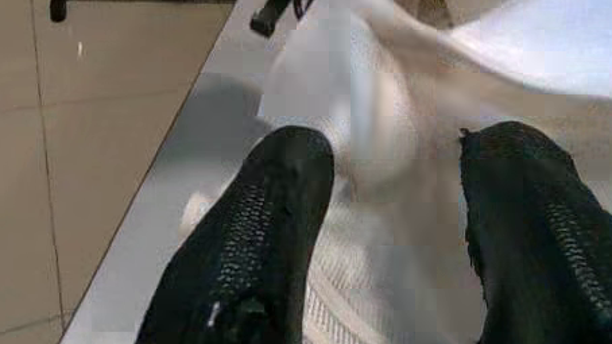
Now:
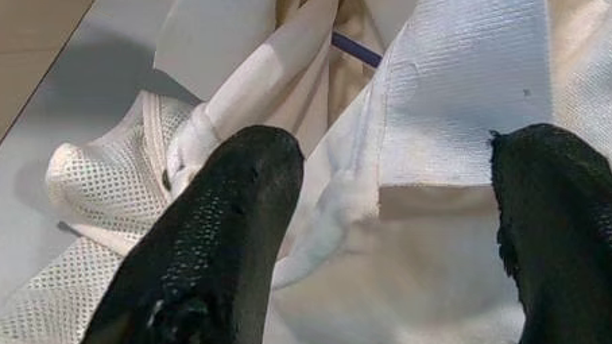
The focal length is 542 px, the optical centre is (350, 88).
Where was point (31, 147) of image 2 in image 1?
[166, 195]
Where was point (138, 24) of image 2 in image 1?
[252, 74]
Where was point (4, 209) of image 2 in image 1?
[147, 256]
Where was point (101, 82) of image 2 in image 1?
[223, 131]
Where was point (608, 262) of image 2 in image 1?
on the gripper
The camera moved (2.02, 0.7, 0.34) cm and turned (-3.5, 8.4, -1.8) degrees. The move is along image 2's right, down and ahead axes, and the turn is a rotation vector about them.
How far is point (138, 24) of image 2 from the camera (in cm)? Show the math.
Match in image 1: (252, 74)
Lens distortion: small
Without the rotation = (252, 74) rotated by (3.5, -8.4, 1.8) degrees = (168, 35)
Shift in x = 168 - 138 = 30 px
Pixels from centre = 168 - 350 = -182 px
Depth = (focal length * move right - pixels from centre * move ahead) / shift = (542 * 2.02 - (-182) * 0.34) / 30 = (1094.84 - (-61.88)) / 30 = 1156.72 / 30 = 38.6 cm
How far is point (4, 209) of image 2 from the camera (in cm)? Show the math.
Match in image 1: (147, 256)
Lens distortion: small
Without the rotation = (147, 256) rotated by (3.5, -8.4, 1.8) degrees = (50, 223)
Shift in x = 50 - 4 = 46 px
Pixels from centre = 50 - 350 = -300 px
Depth = (focal length * move right - pixels from centre * move ahead) / shift = (542 * 2.02 - (-300) * 0.34) / 46 = (1094.84 - (-102)) / 46 = 1196.84 / 46 = 26.0 cm
